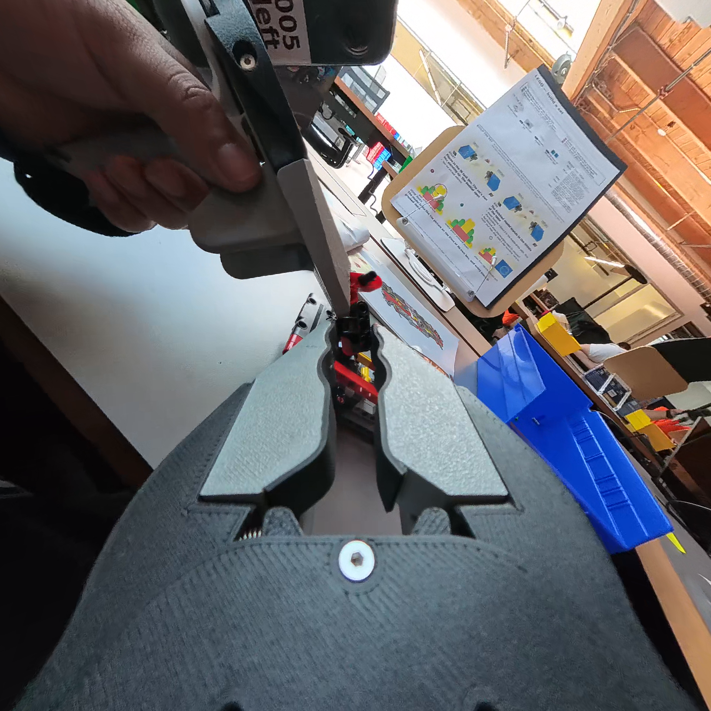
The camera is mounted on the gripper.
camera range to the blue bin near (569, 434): 0.534 m
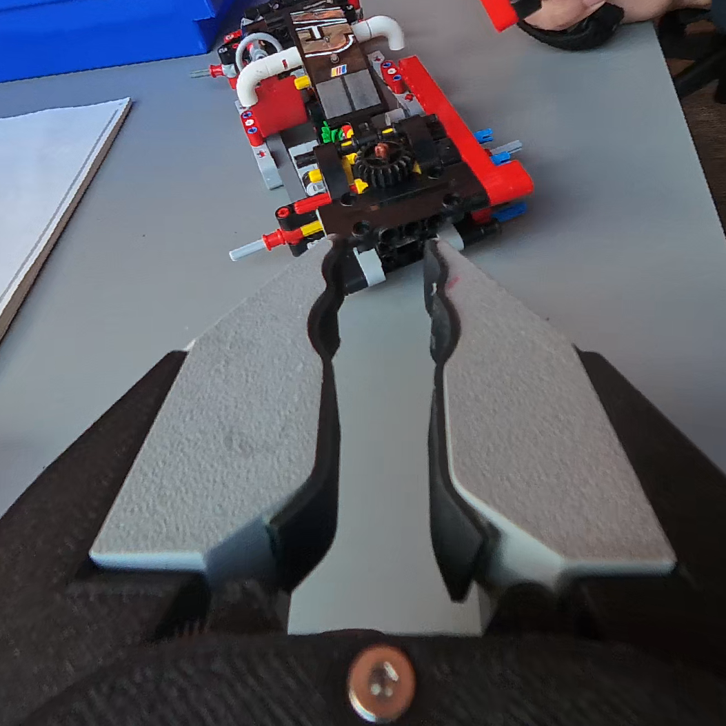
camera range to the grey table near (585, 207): 0.227 m
